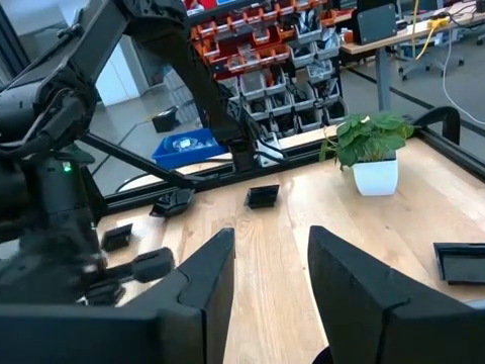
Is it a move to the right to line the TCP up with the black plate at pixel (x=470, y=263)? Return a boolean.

true

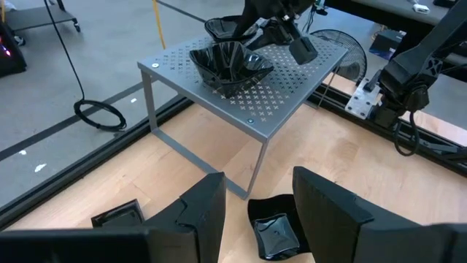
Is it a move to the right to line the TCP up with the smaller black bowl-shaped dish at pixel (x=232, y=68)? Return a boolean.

false

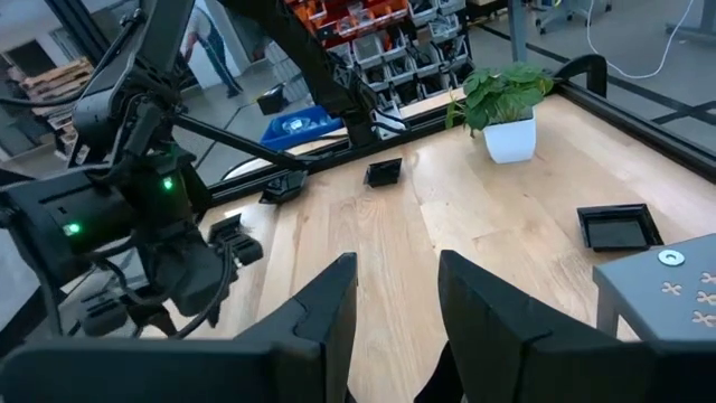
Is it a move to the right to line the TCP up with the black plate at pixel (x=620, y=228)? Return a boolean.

true

